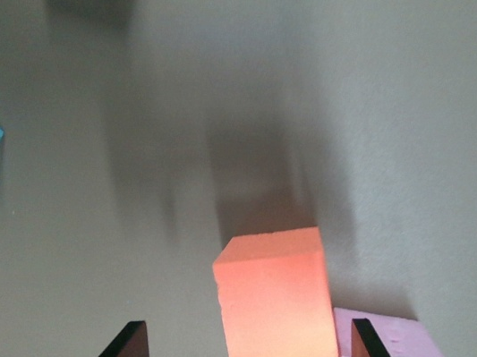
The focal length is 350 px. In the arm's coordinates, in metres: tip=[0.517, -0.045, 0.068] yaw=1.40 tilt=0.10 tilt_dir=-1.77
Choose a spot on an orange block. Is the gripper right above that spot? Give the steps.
Orange block: at (273, 300)
Where the gripper would land: (255, 313)
Offset right in the image ≈ 0.009 m
Offset up in the image ≈ 0.008 m
Image right, in the arm's axes = (cos(yaw), sin(yaw)) = (cos(1.40), sin(1.40)) = (0.170, 0.985)
Image up, in the arm's axes = (-sin(yaw), cos(yaw)) = (-0.985, 0.170)
Move = offset right * image right + offset up * image up = 0.009 * (0.170, 0.985) + 0.008 * (-0.985, 0.170) = (-0.006, 0.010) m
New position = tip + move = (0.517, -0.045) + (-0.006, 0.010) = (0.511, -0.035) m
Length of the move = sqrt((-0.006)^2 + 0.010^2) = 0.012 m
Lined up (within 0.02 m)? 0.012 < 0.02, so yes
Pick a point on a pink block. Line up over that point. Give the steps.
Pink block: at (411, 342)
Where the gripper would land: (255, 313)
Offset right in the image ≈ 0.087 m
Offset up in the image ≈ -0.026 m
Image right, in the arm's axes = (cos(yaw), sin(yaw)) = (cos(1.40), sin(1.40)) = (0.170, 0.985)
Image up, in the arm's axes = (-sin(yaw), cos(yaw)) = (-0.985, 0.170)
Move = offset right * image right + offset up * image up = 0.087 * (0.170, 0.985) + (-0.026) * (-0.985, 0.170) = (0.040, 0.081) m
New position = tip + move = (0.517, -0.045) + (0.040, 0.081) = (0.557, 0.036) m
Length of the move = sqrt(0.040^2 + 0.081^2) = 0.090 m
Already lined up (within 0.02 m)? 0.090 >= 0.02, so no
